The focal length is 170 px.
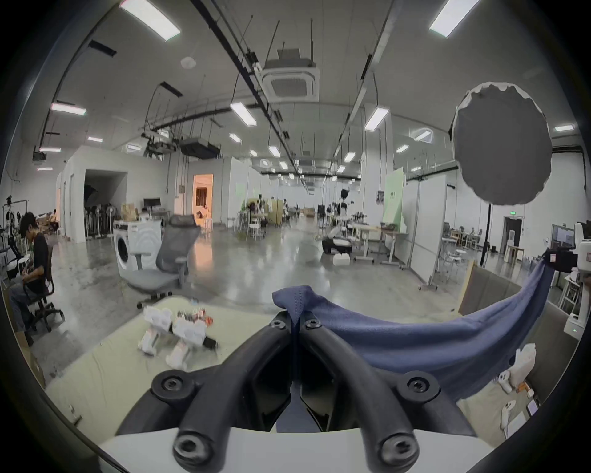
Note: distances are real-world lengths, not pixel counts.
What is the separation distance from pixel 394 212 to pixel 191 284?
4.08m

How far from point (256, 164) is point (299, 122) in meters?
2.52

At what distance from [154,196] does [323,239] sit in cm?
646.5

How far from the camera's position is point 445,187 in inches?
74.38

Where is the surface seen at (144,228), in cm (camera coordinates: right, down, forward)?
(-197.9, -10.4, 171.9)

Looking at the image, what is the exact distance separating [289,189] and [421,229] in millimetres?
5343

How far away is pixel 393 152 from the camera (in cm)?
496.6

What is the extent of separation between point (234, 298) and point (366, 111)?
644.9cm

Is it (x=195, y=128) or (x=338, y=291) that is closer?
(x=338, y=291)

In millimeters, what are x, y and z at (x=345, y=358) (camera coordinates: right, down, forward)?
(21, 52, 61)

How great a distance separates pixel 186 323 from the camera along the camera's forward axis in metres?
0.52

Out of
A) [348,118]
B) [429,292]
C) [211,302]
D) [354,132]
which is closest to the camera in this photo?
[211,302]

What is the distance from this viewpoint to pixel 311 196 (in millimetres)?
7066

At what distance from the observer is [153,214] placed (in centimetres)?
523.9

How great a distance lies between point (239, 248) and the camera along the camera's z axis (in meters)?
4.15

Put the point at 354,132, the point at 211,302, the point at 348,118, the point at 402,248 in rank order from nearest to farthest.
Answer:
the point at 211,302 → the point at 402,248 → the point at 348,118 → the point at 354,132

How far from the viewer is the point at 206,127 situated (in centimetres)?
550.9

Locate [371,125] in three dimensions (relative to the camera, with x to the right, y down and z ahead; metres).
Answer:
(1.975, -2.907, 3.667)

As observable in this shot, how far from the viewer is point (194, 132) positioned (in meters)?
5.42

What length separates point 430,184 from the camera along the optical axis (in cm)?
233.0

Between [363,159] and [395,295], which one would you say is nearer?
[395,295]

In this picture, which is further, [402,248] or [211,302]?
[402,248]

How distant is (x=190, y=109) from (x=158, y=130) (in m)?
1.42
